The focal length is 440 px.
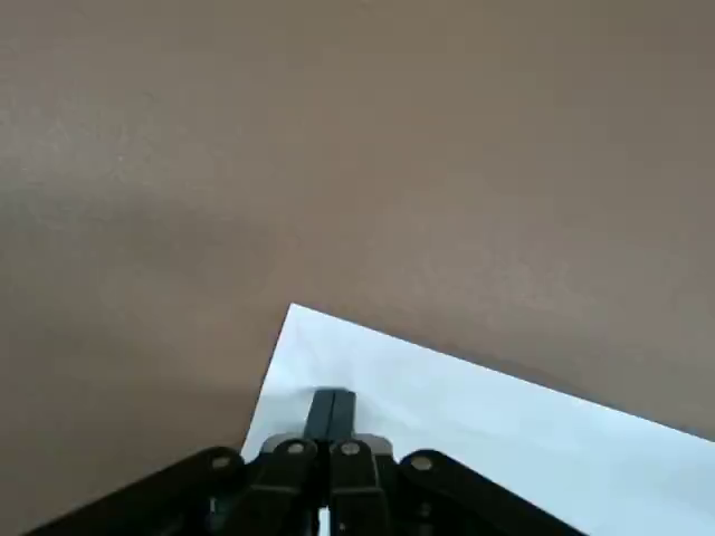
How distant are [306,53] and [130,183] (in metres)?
0.077

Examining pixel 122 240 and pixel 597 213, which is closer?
pixel 122 240

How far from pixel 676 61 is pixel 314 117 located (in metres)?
0.147

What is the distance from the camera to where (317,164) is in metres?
0.155

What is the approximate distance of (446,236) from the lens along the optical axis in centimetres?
16.1

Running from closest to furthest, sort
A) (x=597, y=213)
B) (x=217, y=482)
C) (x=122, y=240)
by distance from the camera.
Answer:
(x=217, y=482) → (x=122, y=240) → (x=597, y=213)

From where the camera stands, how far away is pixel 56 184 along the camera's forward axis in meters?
0.143

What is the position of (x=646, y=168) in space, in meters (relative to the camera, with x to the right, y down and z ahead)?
(0.115, -0.042, 0.171)

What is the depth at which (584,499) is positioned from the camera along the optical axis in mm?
167

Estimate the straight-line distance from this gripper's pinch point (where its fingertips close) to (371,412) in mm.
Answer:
13

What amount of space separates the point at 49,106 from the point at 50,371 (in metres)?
0.088

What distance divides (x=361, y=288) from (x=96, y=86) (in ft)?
0.371

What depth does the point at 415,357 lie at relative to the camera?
6.23 inches

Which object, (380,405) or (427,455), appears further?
(380,405)

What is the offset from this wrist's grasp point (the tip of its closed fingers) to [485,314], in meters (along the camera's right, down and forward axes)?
(0.056, -0.035, 0.008)

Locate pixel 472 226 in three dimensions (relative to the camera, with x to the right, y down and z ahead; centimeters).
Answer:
(4.2, -1.8, 16.3)

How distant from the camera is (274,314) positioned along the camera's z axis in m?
0.153

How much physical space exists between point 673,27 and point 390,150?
126mm

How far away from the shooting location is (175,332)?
0.489 feet

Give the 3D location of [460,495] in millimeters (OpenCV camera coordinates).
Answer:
(21, 46, 90)

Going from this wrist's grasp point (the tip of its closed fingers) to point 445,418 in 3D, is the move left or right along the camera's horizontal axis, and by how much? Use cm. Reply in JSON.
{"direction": "right", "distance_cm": 4.0}

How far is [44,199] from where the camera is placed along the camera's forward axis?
143mm

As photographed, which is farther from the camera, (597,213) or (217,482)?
(597,213)

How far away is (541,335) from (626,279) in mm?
42

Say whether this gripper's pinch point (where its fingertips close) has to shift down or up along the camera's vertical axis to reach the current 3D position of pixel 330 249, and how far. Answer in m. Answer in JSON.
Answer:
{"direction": "up", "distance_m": 0.059}

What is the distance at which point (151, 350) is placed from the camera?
0.148m

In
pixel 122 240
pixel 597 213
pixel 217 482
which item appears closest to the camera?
pixel 217 482
